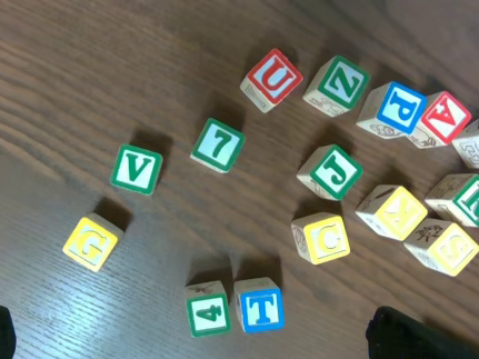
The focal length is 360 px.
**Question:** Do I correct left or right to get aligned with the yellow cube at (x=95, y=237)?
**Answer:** Left

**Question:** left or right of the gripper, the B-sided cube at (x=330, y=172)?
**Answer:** Right

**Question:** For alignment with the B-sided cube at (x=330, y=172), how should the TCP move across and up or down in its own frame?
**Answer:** Right by 4.1 inches / down by 0.9 inches

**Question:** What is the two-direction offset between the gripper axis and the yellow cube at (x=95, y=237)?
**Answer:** Left by 2.6 inches / down by 2.5 inches

